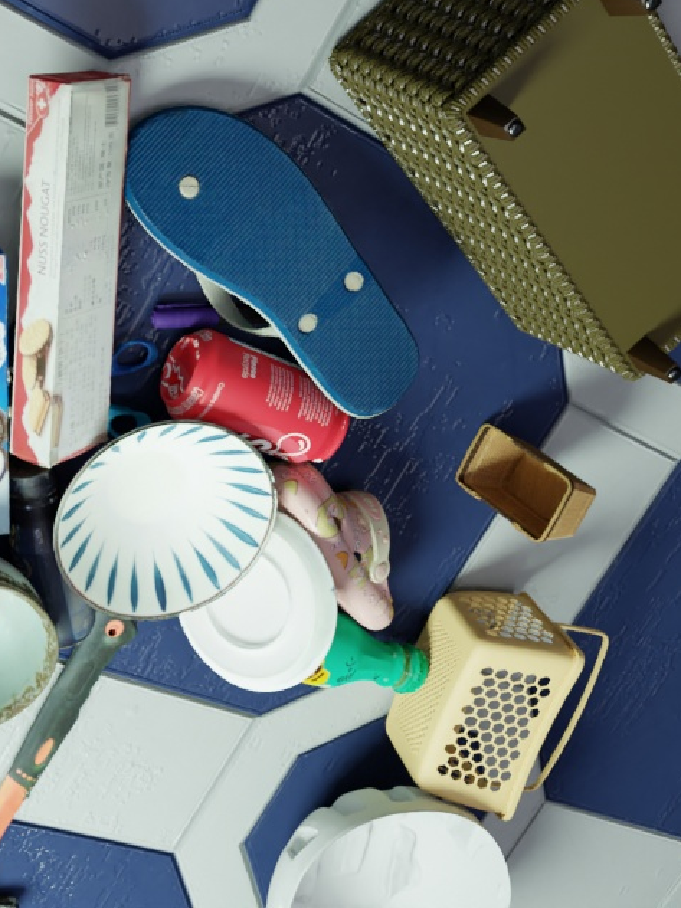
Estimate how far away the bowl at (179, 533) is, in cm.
103.3
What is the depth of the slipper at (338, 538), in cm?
112.3
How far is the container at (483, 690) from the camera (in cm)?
124.0
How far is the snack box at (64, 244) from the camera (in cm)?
93.0
